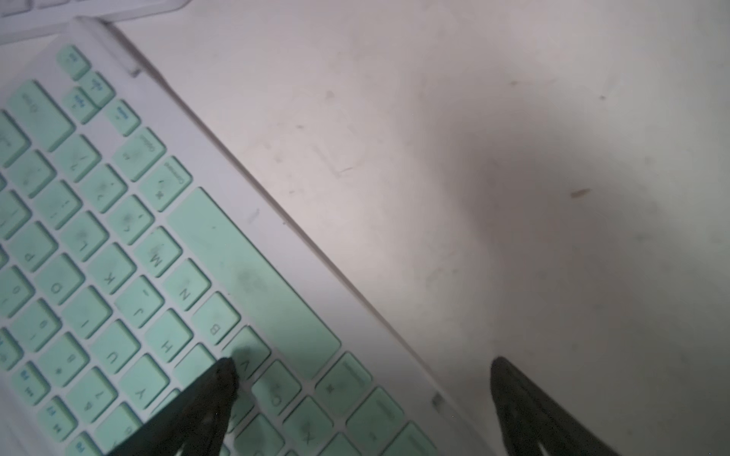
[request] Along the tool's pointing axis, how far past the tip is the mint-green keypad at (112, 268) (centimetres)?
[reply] 1.4 centimetres
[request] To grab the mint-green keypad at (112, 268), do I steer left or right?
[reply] left
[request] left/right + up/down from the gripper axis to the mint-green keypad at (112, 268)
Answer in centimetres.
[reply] 9.3 centimetres to the left / 3.3 centimetres up
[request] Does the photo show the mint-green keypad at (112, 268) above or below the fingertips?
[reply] above
